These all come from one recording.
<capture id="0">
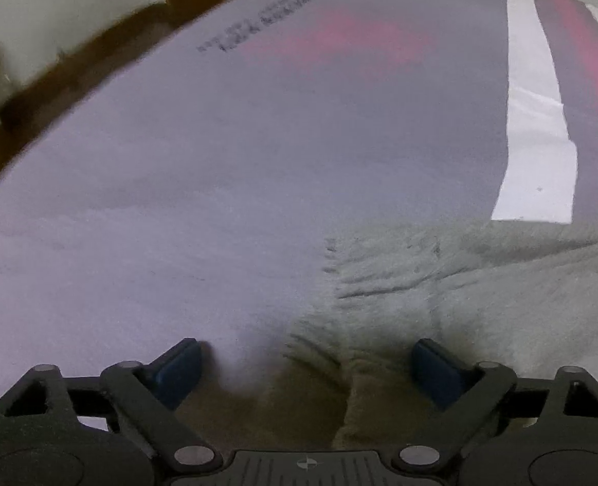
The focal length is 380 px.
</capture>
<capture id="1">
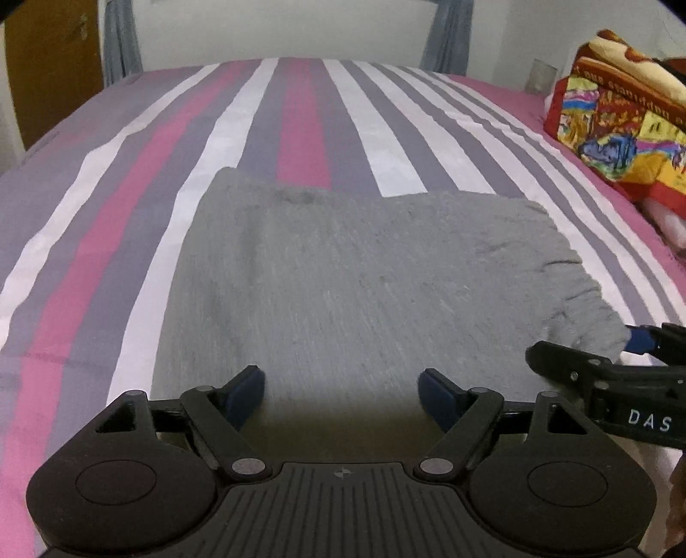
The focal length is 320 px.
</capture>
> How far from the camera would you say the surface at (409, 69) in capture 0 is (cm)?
23.2 cm.
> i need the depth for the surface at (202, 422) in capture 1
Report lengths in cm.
7.5 cm.
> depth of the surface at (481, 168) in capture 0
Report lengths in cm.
17.5 cm.
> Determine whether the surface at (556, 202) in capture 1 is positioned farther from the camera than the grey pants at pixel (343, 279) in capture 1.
Yep.
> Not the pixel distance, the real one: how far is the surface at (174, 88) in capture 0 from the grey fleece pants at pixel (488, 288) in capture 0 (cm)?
21.5 cm.
